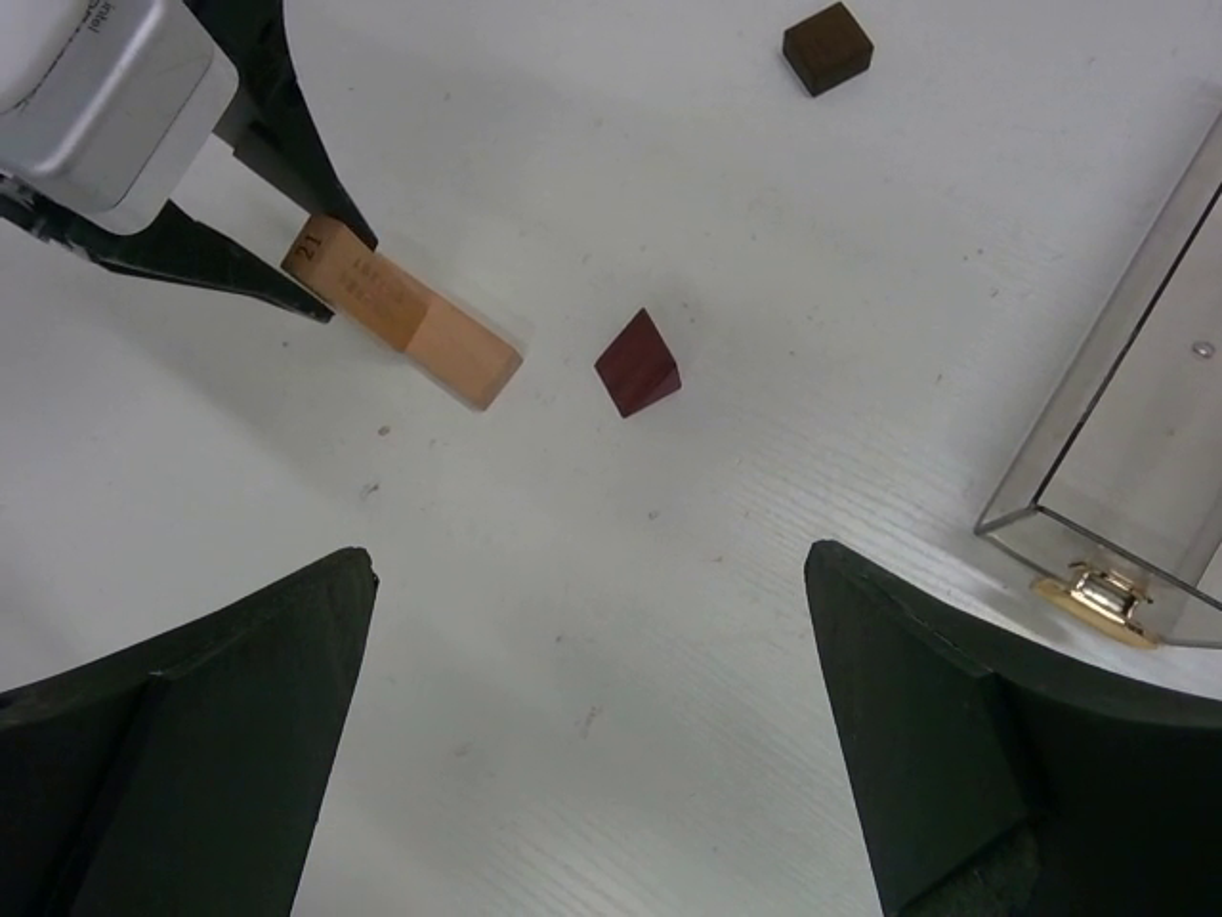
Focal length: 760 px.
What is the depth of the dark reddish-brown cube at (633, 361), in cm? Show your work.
Actual span ≈ 3.2 cm
Edges: (619, 335), (656, 402)
Span in pixels = √((656 - 619)² + (402 - 335)²) = 77 px
Depth = focal length · actual span / span in pixels = 760 · 3.2 / 77 = 31.6 cm
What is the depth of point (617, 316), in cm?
33.6
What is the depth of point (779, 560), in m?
0.303
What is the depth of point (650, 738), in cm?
29.7
